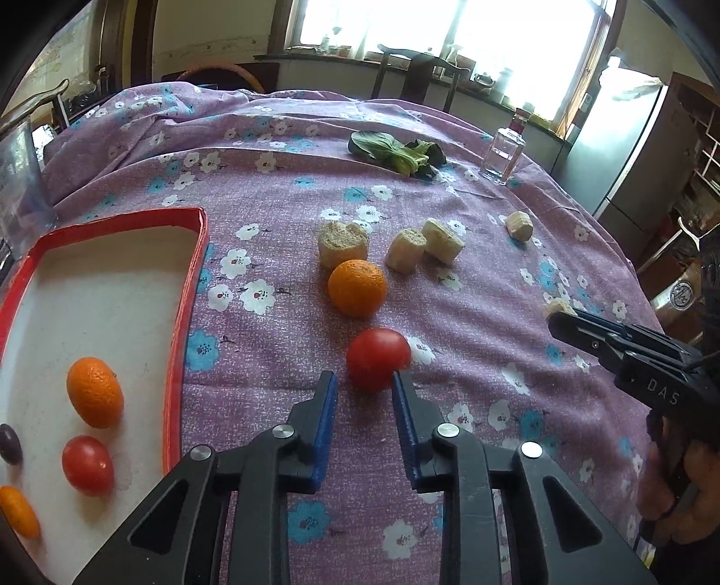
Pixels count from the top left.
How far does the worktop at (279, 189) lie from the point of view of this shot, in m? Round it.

That's 0.24 metres.

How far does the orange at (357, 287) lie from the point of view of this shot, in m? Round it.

That's 0.15 metres.

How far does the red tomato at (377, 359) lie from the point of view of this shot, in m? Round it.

That's 0.13 metres.

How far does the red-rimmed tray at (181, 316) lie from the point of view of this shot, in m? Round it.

That's 0.11 metres.

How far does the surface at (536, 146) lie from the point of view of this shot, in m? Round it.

That's 1.25 metres.

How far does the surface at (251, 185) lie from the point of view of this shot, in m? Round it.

That's 0.24 metres.

